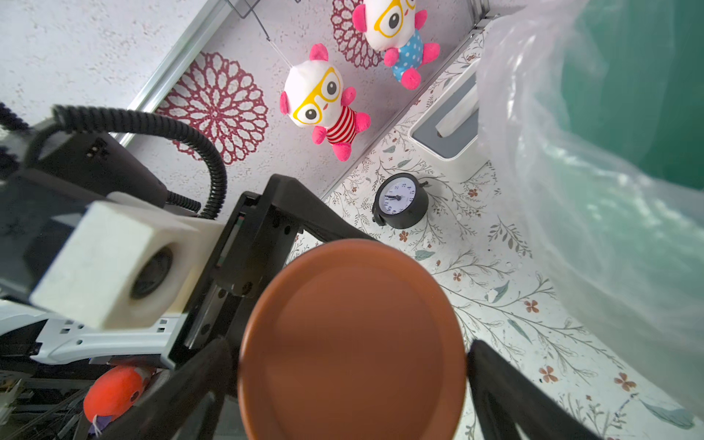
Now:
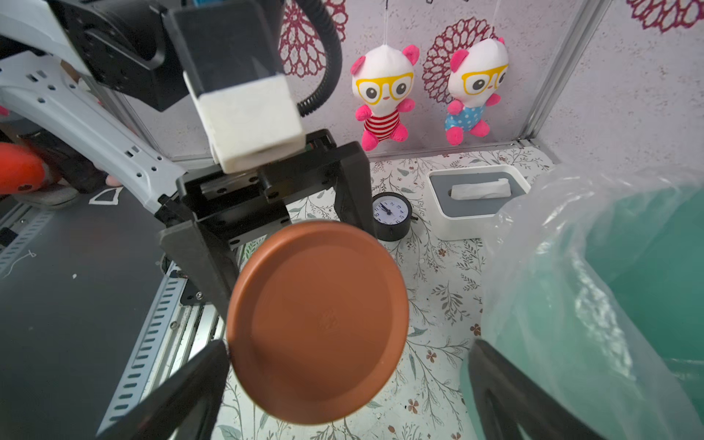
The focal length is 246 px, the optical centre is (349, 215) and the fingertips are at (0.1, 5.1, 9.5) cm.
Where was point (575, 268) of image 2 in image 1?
[546, 152]
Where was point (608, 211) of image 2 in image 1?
[572, 37]
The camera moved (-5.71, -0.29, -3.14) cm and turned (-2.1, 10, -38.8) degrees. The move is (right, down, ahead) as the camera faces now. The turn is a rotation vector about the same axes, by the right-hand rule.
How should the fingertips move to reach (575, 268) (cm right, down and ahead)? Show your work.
Same point in image 1: (546, 152)
Lens distortion: small
Corrected for the turn = (546, 152) rotated by (2.1, -10, 38.8) degrees = (485, 260)
Shift in x = 485 − 575 = -90 px
Pixels from centre = 485 − 349 = 136 px
Depth = (focal length × move right − pixels from centre × move ahead) / shift = (246 × (-5.71) − 136 × (-3.14)) / (-90) = (-1404.66 − (-427.04)) / (-90) = -977.62 / (-90) = 10.9 cm
Right of the camera ≈ 10.1 cm
Down from the camera ≈ 2.2 cm
Offset = (right, down, depth) − fingertips = (10.1, 2.2, 10.9) − (0.1, 5.1, 9.5) = (10.0, -2.9, 1.4) cm
Would closing now pinch that exact spot? no
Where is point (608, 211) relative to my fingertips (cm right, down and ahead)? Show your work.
Same point in image 1: (572, 37)
Lens distortion: small, but non-square pixels can throw off triangulation
Depth by eye ≈ 16.2 cm
Right of the camera ≈ 17.2 cm
Down from the camera ≈ -0.2 cm
Offset = (right, down, depth) − fingertips = (17.2, -0.2, 16.2) − (0.1, 5.1, 9.5) = (17.1, -5.3, 6.7) cm
Would closing now pinch that exact spot? no
